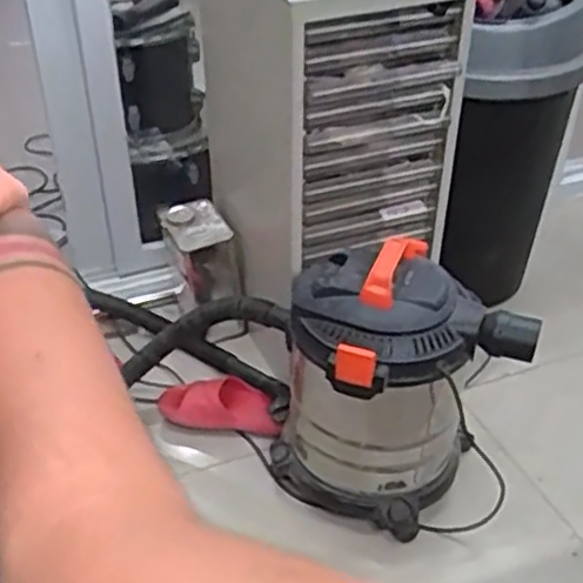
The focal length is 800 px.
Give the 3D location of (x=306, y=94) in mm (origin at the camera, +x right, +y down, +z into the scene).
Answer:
(20, -277, 1149)

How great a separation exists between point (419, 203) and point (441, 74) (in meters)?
0.199

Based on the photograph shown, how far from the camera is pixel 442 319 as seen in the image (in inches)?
42.51

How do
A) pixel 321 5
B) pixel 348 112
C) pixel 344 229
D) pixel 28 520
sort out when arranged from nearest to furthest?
1. pixel 28 520
2. pixel 321 5
3. pixel 348 112
4. pixel 344 229

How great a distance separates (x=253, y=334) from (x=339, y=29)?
66.7cm

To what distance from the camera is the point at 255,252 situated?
1.476 meters

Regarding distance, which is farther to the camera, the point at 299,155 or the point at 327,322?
the point at 299,155

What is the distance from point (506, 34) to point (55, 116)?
2.707 feet

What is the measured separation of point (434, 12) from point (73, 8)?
628 mm

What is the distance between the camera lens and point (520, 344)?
3.534 ft

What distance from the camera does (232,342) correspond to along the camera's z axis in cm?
162.1

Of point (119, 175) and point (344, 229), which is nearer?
point (344, 229)

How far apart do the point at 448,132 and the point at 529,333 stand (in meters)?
0.389

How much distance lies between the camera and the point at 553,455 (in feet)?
4.397

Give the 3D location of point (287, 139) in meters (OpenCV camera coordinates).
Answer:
(-0.007, -0.226, 1.209)

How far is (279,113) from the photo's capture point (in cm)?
120.6

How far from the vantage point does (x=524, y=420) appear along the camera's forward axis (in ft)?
4.510

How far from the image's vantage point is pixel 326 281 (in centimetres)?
110.6

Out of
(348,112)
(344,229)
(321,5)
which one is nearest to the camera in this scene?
(321,5)

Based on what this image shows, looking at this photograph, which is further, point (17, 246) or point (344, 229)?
point (344, 229)

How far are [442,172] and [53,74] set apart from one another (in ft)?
2.379

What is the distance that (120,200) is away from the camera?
5.183ft

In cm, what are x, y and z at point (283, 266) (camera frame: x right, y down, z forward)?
(-1.4, -4.3, 139.6)
